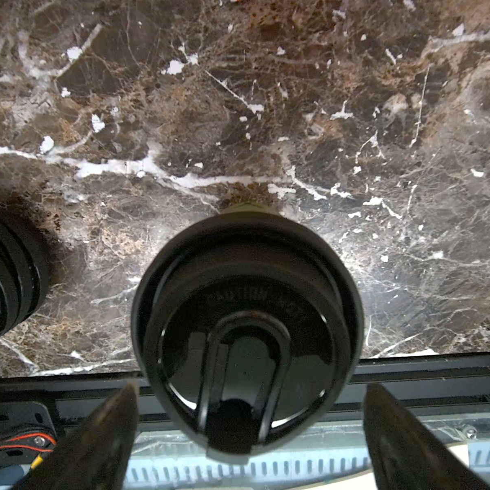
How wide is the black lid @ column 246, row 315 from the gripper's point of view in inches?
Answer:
3.1
